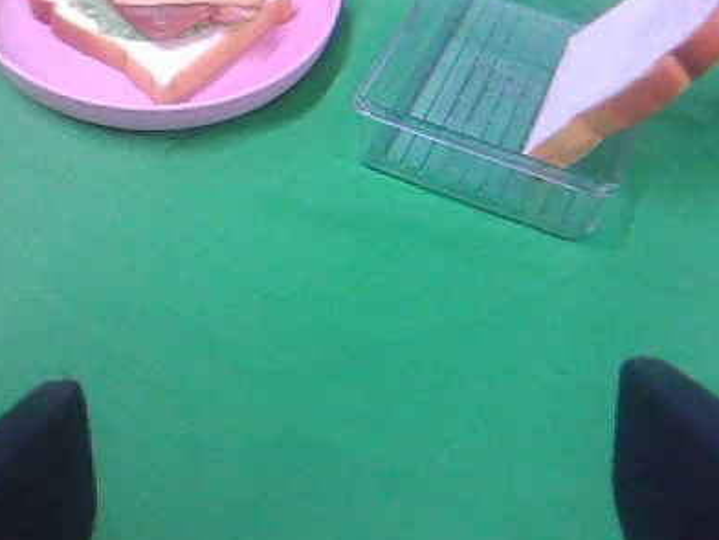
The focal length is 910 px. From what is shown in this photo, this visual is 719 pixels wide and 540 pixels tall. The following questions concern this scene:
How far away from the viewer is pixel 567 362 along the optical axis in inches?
16.41

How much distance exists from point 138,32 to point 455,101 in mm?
178

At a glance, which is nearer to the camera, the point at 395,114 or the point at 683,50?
the point at 683,50

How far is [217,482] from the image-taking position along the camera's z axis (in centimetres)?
37.0

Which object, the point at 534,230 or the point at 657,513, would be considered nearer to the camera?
the point at 657,513

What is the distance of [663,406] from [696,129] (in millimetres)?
447

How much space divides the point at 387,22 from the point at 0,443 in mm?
481

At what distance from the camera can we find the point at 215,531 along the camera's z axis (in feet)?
1.18

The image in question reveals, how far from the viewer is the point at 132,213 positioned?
1.448 ft

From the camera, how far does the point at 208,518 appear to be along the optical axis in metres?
0.36

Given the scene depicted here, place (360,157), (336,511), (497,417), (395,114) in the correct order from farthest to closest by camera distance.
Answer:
(360,157) → (395,114) → (497,417) → (336,511)

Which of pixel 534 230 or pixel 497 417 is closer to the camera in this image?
pixel 497 417

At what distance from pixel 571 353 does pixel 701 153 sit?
16.2 cm

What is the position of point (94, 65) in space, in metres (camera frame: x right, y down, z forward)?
(-0.145, -0.112, 0.491)

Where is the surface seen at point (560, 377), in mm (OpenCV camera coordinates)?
(88, 47, 412)

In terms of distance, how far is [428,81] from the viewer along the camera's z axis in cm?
51.7

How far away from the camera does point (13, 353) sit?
39.3cm

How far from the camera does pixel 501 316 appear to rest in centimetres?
42.7

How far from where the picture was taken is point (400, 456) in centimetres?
38.3

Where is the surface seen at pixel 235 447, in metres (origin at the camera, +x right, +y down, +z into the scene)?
(-0.050, 0.071, 0.378)

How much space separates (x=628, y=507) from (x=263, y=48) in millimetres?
434

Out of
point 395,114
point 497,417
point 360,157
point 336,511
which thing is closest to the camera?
point 336,511

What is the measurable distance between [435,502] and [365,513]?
2.8 cm
